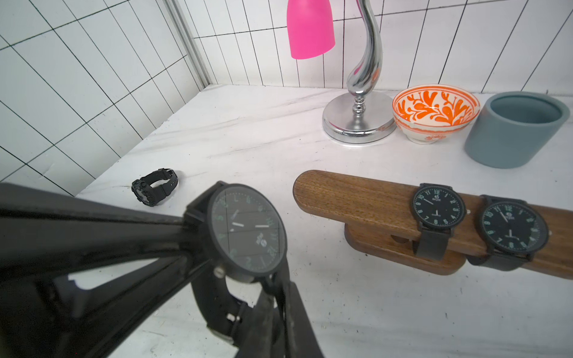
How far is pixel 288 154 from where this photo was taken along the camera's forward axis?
418 mm

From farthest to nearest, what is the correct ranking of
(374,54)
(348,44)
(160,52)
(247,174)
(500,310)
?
(160,52) > (348,44) > (247,174) > (374,54) > (500,310)

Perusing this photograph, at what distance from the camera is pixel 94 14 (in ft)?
1.571

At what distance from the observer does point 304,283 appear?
258 millimetres

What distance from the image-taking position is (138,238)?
7.3 centimetres

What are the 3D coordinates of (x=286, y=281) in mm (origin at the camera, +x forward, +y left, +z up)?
(84, 0, -39)

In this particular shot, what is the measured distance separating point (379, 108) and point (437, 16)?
0.186 m

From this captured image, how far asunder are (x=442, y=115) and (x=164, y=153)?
0.610m

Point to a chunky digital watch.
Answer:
(154,187)

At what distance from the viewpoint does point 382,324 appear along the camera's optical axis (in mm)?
218

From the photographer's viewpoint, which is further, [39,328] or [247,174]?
[247,174]

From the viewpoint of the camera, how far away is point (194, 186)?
412 millimetres

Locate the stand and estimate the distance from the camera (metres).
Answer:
[358, 193], 0.228 metres

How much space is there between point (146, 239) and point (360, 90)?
39.6 centimetres

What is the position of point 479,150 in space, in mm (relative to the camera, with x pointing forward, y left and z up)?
(309, -282, 38)

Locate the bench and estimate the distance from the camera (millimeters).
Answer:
[248, 138], 479 millimeters

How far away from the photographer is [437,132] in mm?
306

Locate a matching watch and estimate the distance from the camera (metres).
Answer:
[438,207], 0.191 metres

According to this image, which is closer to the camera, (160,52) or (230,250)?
(230,250)

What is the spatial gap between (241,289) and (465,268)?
0.267m

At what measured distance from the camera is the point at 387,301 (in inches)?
9.05
